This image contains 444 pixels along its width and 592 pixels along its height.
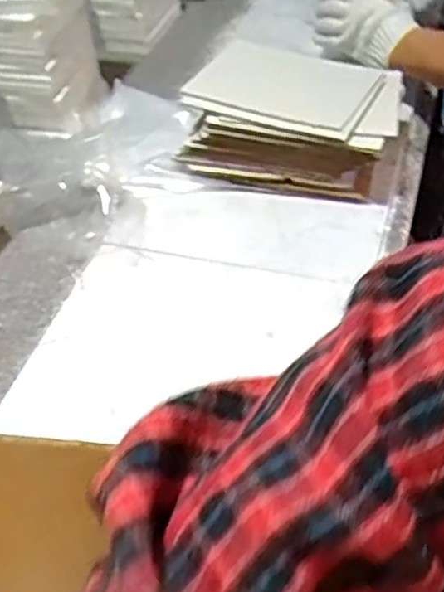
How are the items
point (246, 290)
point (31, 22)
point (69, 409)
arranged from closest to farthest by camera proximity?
point (69, 409) → point (246, 290) → point (31, 22)

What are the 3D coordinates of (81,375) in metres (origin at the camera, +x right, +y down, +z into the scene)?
(-0.135, 0.077, 0.635)

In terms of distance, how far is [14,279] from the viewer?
75.5 centimetres

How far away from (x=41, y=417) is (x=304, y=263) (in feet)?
1.051

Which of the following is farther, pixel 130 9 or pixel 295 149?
pixel 130 9

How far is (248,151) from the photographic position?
2.652ft

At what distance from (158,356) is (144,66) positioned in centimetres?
62.8

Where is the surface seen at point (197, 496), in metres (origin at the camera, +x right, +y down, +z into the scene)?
(-0.008, 0.065, 0.208)

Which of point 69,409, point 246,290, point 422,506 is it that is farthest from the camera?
point 246,290

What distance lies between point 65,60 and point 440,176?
1.896 ft

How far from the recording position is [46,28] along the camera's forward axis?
87.4 cm

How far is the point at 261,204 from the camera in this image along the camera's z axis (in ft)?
2.632

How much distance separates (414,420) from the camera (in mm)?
177

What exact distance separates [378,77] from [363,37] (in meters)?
0.148

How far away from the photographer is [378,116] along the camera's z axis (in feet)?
2.582

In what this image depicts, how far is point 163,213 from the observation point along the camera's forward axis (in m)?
0.804

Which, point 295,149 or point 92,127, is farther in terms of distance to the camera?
point 92,127

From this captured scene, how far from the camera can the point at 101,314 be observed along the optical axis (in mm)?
688

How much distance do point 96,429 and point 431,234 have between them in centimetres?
71.5

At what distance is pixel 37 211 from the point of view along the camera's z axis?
2.710 feet

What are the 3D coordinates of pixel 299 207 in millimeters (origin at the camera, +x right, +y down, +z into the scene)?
(91, -102, 792)

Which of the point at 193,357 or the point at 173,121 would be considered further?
the point at 173,121

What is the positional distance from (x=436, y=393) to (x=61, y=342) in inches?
21.28
